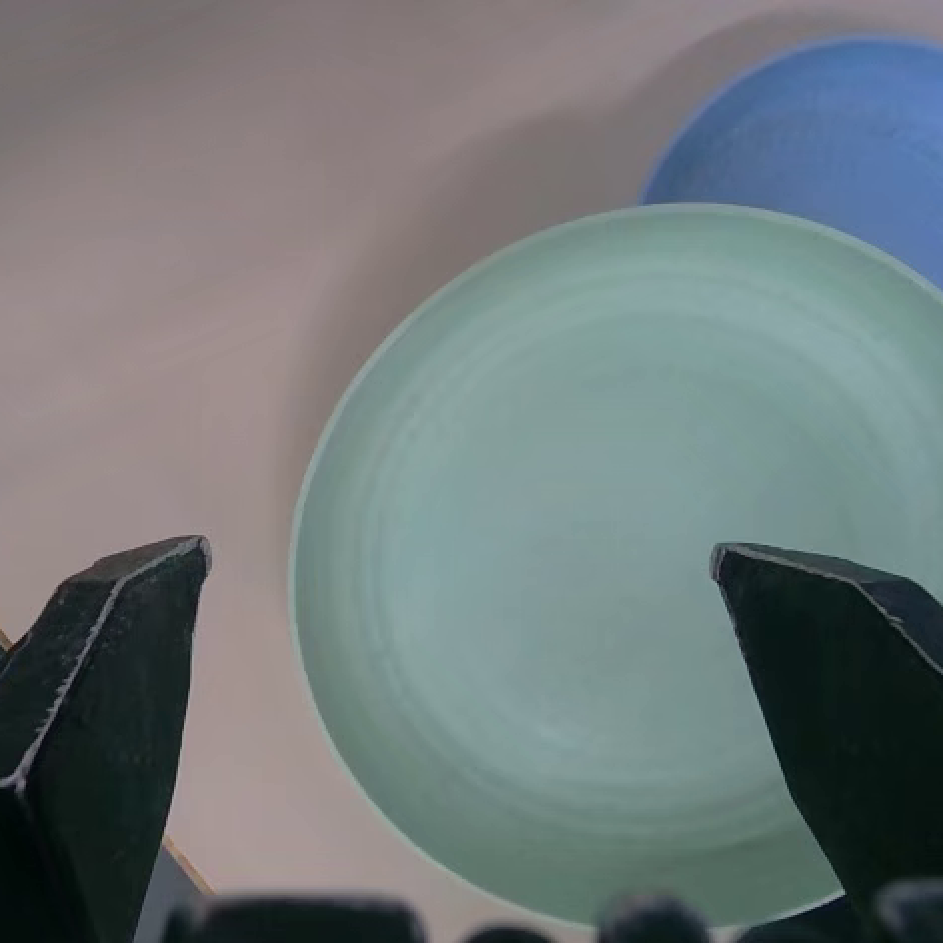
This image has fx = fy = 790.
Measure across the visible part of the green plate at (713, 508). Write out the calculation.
Physical span ≈ 19.3 cm
Endpoints: (404, 834), (928, 282)
Apparent span = √((928 − 404)² + (834 − 282)²) = 761 px
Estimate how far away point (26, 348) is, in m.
0.21
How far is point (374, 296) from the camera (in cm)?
23.5
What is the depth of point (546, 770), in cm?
23.2
